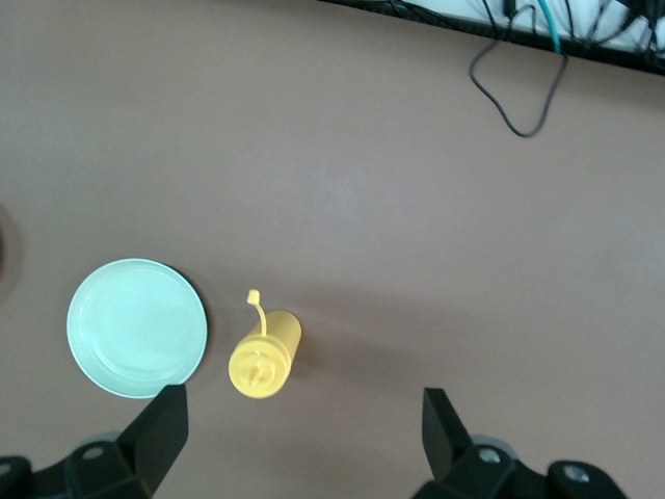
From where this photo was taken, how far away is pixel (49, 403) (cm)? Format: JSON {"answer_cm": 59.3}
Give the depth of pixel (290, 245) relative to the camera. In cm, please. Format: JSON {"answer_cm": 57.5}
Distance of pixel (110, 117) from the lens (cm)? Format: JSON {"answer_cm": 57.3}
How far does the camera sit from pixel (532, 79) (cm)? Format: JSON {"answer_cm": 56.0}
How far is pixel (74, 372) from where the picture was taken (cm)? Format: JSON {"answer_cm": 59.1}
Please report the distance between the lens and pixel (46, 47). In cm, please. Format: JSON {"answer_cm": 57.0}
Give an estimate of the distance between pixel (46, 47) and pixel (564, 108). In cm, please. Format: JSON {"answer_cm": 74.2}
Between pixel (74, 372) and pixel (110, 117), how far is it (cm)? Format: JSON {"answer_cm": 37.8}
